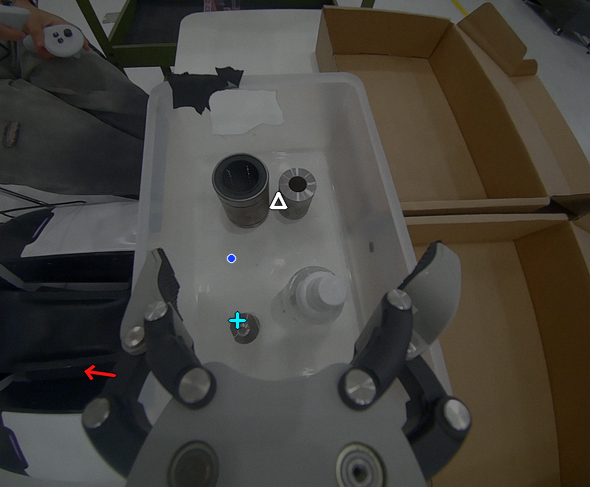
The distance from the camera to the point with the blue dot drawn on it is 25 centimetres.
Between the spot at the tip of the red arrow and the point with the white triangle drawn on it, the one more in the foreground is the point with the white triangle drawn on it.
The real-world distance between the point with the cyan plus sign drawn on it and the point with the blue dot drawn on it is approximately 7 centimetres.
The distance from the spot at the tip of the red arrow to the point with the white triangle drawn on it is 60 centimetres.
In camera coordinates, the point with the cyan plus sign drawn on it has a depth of 19 centimetres.
